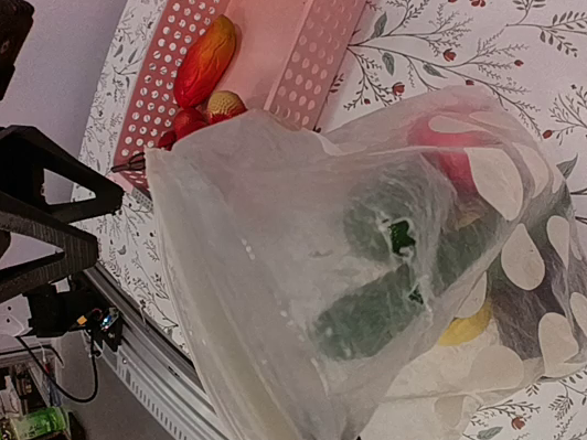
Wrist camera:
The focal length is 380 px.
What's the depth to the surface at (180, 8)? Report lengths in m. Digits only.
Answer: 0.370
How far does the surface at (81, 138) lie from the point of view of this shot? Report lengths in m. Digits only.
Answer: 0.674
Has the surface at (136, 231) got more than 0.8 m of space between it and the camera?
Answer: no
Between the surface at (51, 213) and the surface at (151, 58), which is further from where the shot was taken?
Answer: surface at (151, 58)
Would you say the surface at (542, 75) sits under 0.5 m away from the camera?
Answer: yes
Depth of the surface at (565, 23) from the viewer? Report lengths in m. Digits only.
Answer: 0.213
